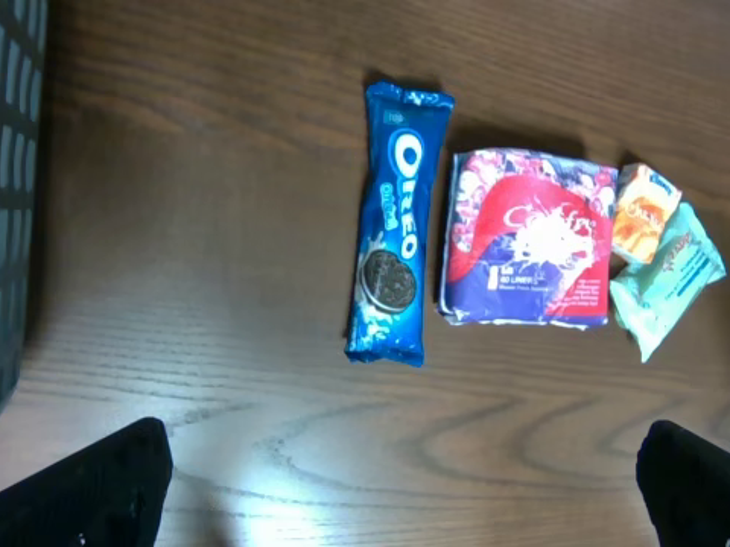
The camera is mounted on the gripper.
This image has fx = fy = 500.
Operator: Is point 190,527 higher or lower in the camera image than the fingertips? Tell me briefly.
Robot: Point 190,527 is lower in the camera image.
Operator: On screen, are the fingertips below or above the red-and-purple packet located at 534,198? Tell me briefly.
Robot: In the photo, the fingertips are below the red-and-purple packet located at 534,198.
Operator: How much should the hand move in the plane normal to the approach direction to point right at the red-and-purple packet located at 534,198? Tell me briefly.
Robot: Go 92 mm to the right and 31 mm down.
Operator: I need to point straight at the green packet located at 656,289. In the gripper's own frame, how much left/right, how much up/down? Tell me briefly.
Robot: Move 215 mm to the right and 122 mm down.
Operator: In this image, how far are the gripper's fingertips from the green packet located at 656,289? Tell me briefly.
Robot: About 388 mm straight-line.
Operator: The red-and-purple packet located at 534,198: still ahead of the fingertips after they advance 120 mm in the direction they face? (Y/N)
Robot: Y
